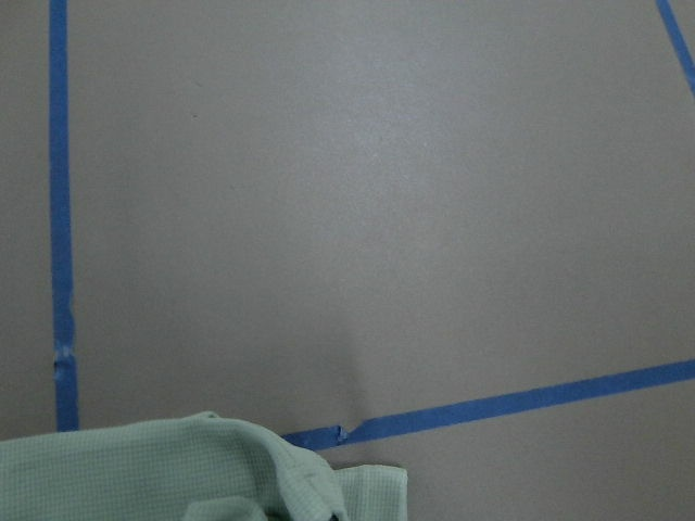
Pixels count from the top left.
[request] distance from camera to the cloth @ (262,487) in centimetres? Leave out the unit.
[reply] 22.4
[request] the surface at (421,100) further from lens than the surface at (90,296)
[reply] yes
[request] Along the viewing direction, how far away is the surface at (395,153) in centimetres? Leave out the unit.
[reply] 29.5
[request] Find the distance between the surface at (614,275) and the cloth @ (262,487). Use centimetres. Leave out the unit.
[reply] 22.1
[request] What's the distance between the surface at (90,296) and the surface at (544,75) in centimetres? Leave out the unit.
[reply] 29.9
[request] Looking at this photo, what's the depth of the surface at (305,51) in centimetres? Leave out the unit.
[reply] 31.0
